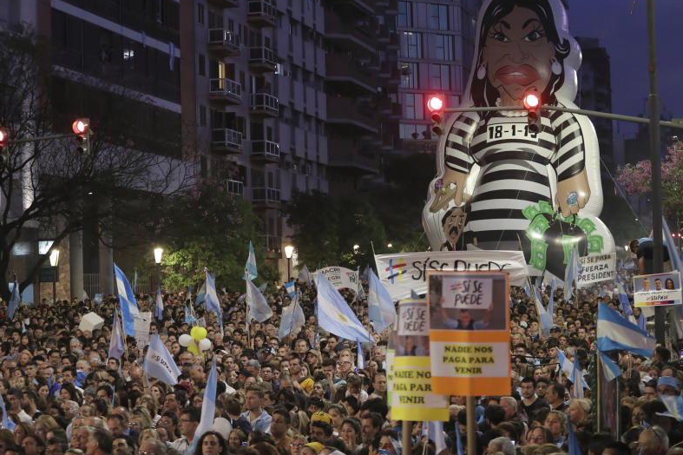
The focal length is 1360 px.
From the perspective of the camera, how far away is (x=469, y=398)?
8.41 metres

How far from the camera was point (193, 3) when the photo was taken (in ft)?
192

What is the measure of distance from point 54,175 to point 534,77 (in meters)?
13.3

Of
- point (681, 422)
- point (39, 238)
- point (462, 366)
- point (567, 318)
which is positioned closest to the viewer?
point (462, 366)

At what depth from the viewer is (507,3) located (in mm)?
37791

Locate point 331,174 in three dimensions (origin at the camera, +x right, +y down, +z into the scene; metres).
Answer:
(-0.53, -2.96, 75.47)

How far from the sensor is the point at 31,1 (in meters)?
43.2

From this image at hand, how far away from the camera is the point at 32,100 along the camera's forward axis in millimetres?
34949

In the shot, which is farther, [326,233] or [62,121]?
[326,233]

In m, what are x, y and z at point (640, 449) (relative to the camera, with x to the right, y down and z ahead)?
(2.16, 1.60, 9.89)

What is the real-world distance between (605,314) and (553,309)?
581 inches

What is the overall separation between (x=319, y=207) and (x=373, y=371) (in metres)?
42.3

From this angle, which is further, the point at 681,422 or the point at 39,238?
the point at 39,238

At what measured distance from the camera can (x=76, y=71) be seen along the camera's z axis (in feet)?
143

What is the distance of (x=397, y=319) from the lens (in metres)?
9.70

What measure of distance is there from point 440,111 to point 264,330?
5999mm

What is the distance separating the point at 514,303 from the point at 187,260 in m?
14.4

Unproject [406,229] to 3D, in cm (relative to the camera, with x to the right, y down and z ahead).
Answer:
(353, 12, 7403)

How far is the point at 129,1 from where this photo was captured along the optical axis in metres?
50.3

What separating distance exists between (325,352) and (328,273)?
26.6ft

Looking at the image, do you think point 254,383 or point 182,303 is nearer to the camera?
point 254,383

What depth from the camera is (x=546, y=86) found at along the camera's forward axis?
3742 cm

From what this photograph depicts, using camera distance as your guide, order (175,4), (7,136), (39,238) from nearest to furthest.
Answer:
(7,136) < (39,238) < (175,4)
